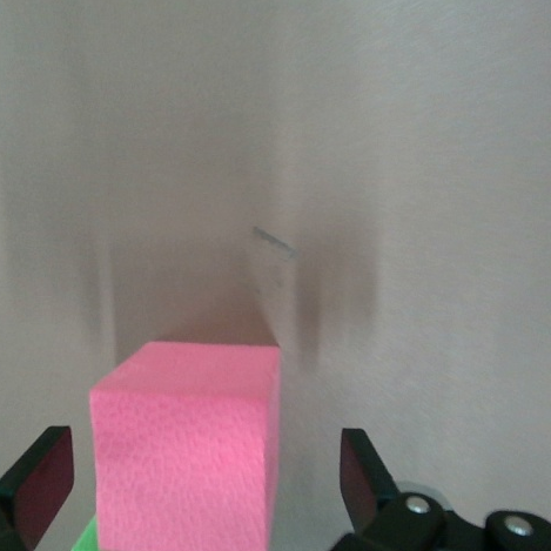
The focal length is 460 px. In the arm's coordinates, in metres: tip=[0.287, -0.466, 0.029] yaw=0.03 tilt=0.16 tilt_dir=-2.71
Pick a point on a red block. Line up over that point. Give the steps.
Red block: at (187, 449)
Going straight down, the gripper lands at: (206, 454)
Error right in the image ≈ -0.001 m
Error up in the image ≈ 0.016 m
Image right, in the arm's axes = (cos(yaw), sin(yaw)) = (cos(0.03), sin(0.03)) = (1.000, 0.030)
Image up, in the arm's axes = (-sin(yaw), cos(yaw)) = (-0.030, 1.000)
Move = error right · image right + error up · image up = -0.001 · (1.000, 0.030) + 0.016 · (-0.030, 1.000) = (-0.001, 0.016) m
Goal = tip + move = (0.287, -0.466) + (-0.001, 0.016) = (0.286, -0.450) m
Distance to move = √((-0.001)² + 0.016²) = 0.016 m
Already lined up (within 0.02 m)? 0.016 < 0.02, so yes
